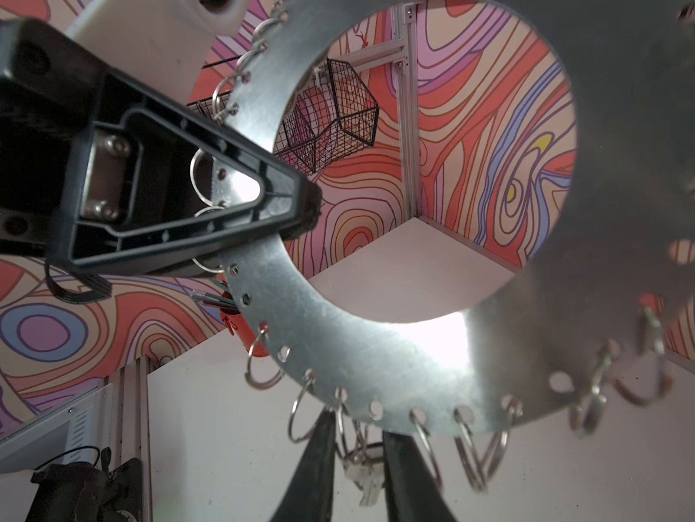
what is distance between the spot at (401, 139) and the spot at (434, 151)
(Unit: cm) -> Looks like 8.7 cm.
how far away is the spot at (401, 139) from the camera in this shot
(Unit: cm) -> Estimated at 73.3 cm.
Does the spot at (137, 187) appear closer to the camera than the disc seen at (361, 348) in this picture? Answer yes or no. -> no
